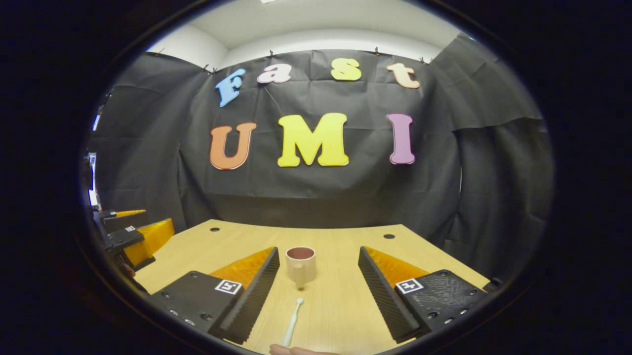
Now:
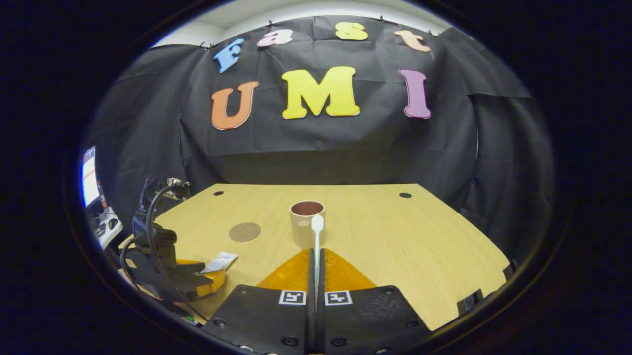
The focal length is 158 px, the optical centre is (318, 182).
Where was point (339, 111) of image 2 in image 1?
[329, 161]
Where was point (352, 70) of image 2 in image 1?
[344, 117]
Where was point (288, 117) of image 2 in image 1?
[282, 164]
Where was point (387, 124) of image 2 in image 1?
[373, 173]
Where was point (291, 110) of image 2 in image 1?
[286, 157]
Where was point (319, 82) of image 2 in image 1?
[312, 130]
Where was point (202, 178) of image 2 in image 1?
[198, 212]
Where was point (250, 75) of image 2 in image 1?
[249, 115]
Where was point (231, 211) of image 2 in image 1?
[230, 250]
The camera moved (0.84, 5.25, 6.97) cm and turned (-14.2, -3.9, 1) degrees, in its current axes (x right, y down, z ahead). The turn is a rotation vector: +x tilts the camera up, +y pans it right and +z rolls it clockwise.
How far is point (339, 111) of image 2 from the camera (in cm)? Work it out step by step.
In image 1: (329, 161)
Lens distortion: too large to triangulate
Depth by eye ≈ 62.7 cm
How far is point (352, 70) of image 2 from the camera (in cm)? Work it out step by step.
In image 1: (344, 117)
Lens distortion: too large to triangulate
Depth by eye ≈ 55.3 cm
